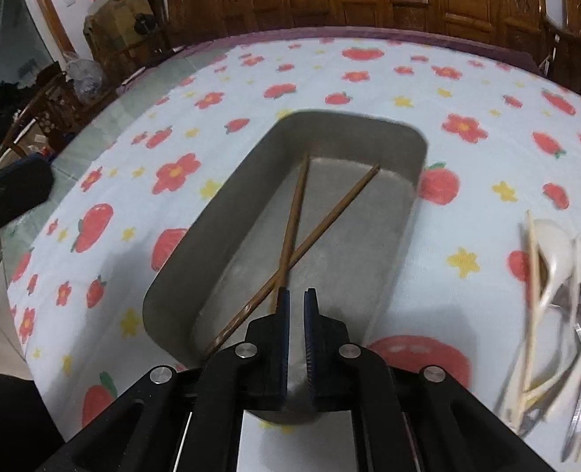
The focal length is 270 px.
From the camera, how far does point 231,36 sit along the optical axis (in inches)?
47.67

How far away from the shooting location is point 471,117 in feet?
0.83

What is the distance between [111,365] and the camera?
17.6cm

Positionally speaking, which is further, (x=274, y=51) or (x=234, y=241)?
(x=274, y=51)

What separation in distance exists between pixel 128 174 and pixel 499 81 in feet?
1.98

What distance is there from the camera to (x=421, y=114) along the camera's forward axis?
0.27 metres

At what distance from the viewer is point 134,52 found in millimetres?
1213

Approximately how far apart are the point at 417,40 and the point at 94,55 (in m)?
2.00

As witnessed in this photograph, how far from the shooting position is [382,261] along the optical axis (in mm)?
181

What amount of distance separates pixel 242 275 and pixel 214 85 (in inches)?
16.34

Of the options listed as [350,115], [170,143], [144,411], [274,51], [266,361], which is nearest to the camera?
[144,411]

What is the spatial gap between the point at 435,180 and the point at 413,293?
0.11m

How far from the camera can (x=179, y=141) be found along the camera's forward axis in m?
0.34

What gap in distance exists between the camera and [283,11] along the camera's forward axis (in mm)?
993

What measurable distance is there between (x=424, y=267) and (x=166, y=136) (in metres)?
0.38

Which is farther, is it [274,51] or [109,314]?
[274,51]

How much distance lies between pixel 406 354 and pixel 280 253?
0.372ft

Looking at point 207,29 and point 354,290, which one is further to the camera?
point 207,29

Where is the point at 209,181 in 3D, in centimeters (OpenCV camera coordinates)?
(-8.5, -5.7, 27.4)

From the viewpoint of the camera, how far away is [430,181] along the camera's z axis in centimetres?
21.2

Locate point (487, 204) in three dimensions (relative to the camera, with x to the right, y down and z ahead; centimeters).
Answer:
(16.6, -2.6, 18.6)

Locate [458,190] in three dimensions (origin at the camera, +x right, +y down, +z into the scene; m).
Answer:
(0.144, -0.039, 0.200)

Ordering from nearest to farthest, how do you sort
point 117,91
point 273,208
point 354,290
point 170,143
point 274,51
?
point 354,290 → point 273,208 → point 170,143 → point 274,51 → point 117,91
